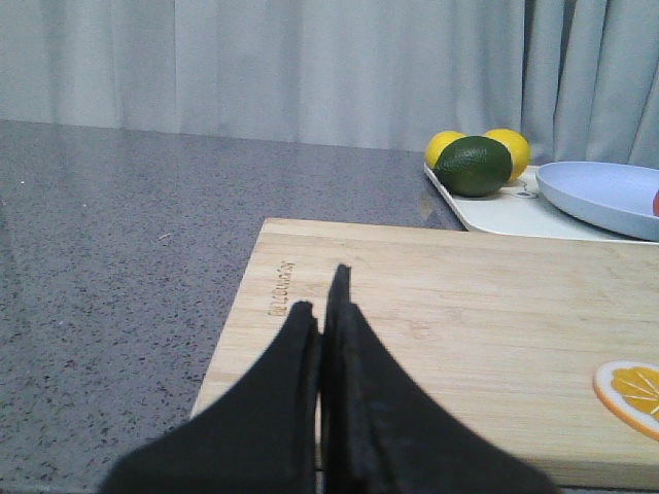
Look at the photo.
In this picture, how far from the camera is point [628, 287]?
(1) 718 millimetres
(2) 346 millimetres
2
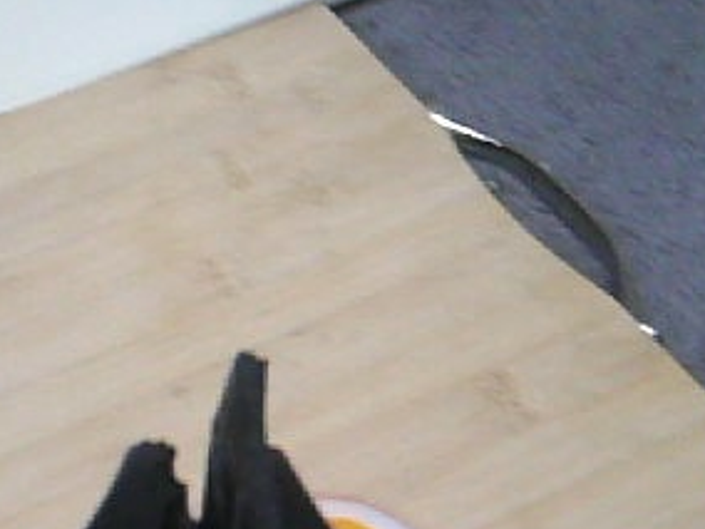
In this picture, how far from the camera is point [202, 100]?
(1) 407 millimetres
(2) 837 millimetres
1
